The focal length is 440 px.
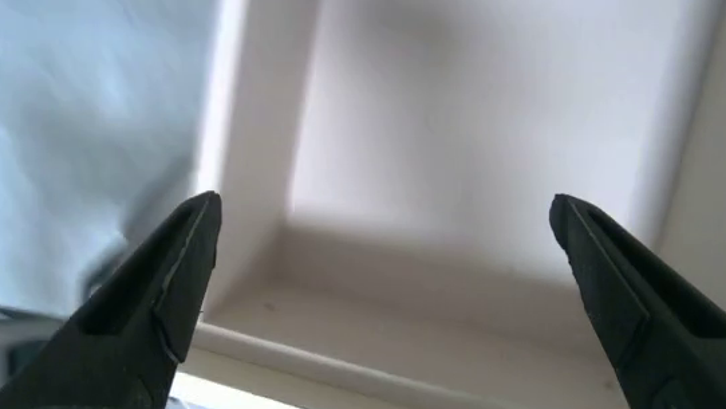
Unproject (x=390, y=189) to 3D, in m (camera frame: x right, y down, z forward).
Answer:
(0.025, -0.014, 0.412)

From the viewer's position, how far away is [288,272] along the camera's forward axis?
0.429 meters

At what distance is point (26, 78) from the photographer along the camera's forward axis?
946 millimetres

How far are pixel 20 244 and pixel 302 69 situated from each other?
0.995 meters

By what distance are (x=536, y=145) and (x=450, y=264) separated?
13.1 cm

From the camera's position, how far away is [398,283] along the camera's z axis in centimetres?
40.9

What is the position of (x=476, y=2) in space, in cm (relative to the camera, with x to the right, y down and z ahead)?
(10.1, -18.1, 39.5)

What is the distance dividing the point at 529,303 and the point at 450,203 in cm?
11.3

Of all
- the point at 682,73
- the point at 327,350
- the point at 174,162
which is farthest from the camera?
the point at 174,162

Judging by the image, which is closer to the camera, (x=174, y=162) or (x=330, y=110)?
(x=330, y=110)

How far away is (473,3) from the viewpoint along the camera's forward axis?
39.6 cm

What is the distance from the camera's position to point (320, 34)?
1.359ft

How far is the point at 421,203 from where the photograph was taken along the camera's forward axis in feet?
1.333

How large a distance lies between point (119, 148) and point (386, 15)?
741 millimetres

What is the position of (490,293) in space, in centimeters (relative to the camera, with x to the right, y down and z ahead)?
(11.5, 8.0, 39.4)

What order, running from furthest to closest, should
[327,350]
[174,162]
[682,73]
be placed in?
[174,162]
[682,73]
[327,350]

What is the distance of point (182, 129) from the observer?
0.880m

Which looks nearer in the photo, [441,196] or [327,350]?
[327,350]

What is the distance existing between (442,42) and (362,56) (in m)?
0.075

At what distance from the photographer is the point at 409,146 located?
0.409 m

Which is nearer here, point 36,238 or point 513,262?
point 513,262

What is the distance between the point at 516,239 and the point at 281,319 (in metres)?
0.215

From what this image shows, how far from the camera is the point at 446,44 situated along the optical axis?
15.94 inches
